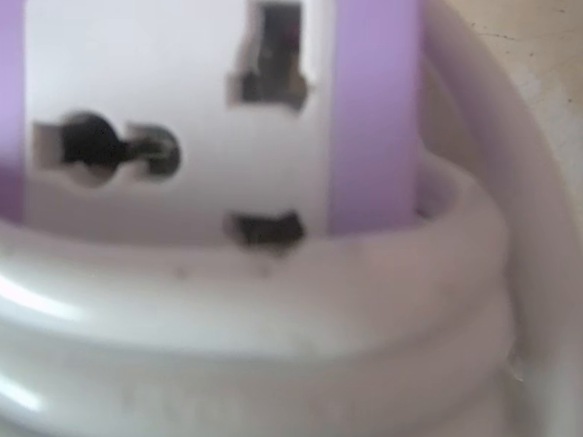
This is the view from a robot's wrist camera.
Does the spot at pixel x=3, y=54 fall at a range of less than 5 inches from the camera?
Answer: Yes.
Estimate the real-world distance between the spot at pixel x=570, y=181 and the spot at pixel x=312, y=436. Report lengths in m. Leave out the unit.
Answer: 0.206
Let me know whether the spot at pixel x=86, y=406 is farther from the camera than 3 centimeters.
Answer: Yes.
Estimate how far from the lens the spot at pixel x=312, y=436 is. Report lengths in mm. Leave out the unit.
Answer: 47
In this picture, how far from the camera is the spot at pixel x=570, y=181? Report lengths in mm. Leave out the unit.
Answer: 222
